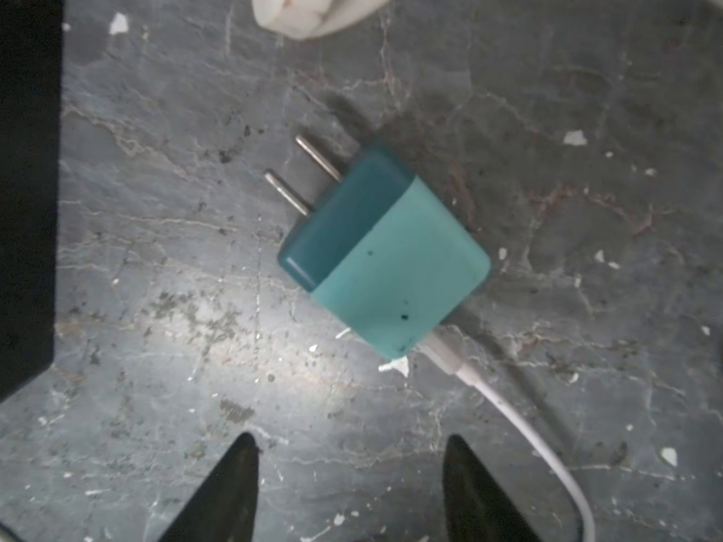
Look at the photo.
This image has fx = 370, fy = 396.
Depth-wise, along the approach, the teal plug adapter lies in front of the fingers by 1.9 cm.
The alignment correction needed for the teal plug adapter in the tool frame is 0.9 cm to the right and 4.1 cm up.
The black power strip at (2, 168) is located 11.9 cm from the end effector's fingertips.
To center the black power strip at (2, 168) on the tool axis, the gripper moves 9.7 cm to the left and 6.0 cm up.
